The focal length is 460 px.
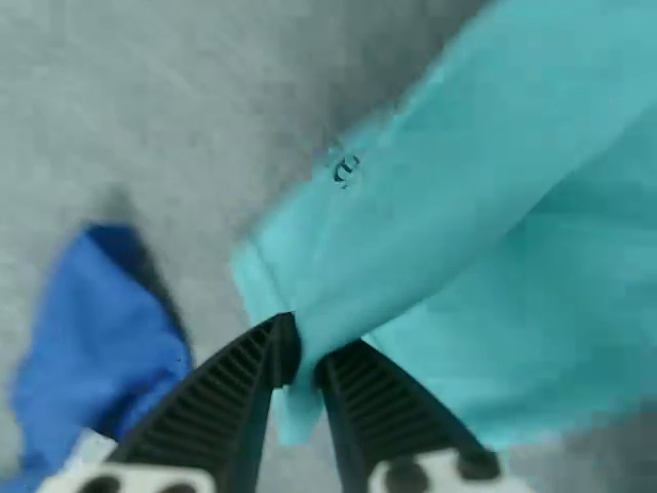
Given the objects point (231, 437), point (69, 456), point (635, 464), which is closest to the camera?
point (231, 437)

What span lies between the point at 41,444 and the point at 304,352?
0.194 m

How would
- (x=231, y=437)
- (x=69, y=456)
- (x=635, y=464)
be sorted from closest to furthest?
(x=231, y=437)
(x=635, y=464)
(x=69, y=456)

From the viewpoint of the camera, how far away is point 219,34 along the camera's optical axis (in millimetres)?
231

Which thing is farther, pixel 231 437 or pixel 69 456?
pixel 69 456

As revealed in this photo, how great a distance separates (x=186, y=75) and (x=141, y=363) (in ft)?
0.483

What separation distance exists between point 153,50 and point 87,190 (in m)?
0.082

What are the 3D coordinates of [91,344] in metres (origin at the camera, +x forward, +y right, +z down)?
(0.224, -0.113, 0.046)

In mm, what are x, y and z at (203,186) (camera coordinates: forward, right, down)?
(237, -63, -31)

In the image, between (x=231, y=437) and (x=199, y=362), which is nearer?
(x=231, y=437)

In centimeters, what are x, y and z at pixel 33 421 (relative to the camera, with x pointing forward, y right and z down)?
(22.9, -14.5, 8.6)

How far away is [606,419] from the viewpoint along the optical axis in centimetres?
20.3

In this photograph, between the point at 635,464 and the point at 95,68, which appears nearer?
the point at 635,464

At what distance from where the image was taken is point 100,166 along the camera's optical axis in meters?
0.251

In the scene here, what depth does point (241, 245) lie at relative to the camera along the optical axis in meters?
0.234

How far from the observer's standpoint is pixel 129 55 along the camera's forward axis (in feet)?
0.796

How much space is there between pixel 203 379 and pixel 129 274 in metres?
0.150

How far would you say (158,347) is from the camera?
235 mm

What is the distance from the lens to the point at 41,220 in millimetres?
261

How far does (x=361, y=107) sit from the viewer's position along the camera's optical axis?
0.216 m

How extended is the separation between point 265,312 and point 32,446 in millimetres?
161

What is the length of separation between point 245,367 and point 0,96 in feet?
0.838

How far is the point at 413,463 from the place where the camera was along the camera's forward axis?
0.076 metres
